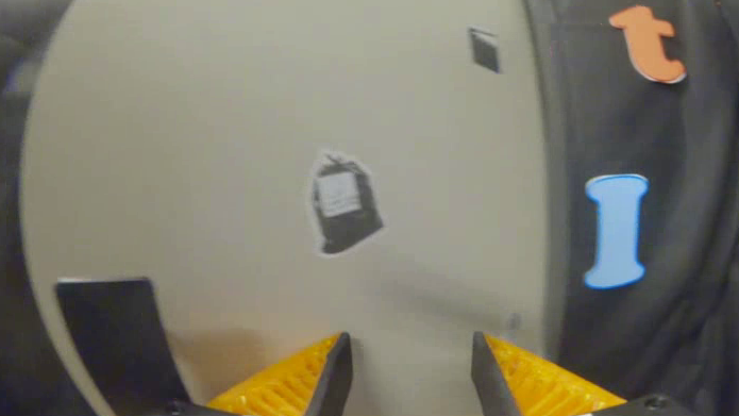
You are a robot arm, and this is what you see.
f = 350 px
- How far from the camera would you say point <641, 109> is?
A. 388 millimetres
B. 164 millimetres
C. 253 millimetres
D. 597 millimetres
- D.
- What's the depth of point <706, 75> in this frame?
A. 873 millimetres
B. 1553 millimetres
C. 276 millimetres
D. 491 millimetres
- D.
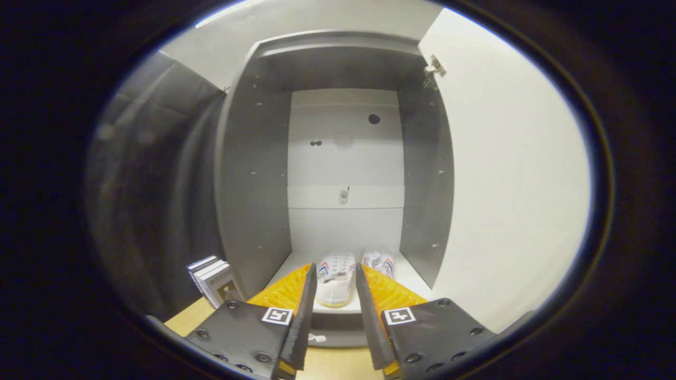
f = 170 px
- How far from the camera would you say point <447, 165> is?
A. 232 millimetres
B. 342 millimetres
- A.
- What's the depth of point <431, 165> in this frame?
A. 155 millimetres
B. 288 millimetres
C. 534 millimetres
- B.
